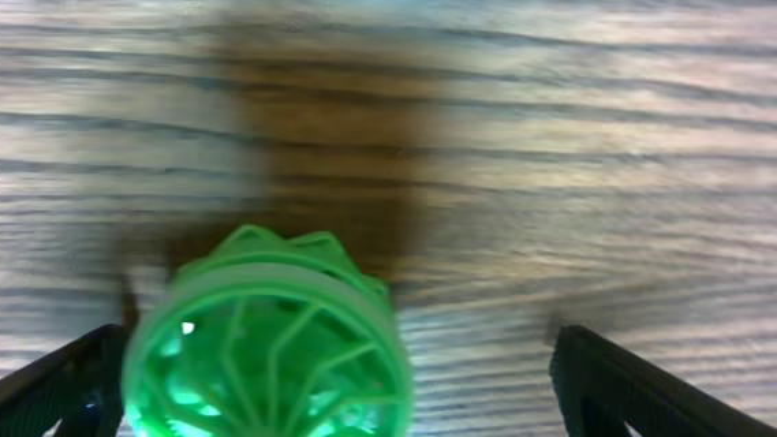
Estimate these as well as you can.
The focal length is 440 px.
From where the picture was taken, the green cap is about 74 mm away.
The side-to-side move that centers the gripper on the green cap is 12 mm to the left.
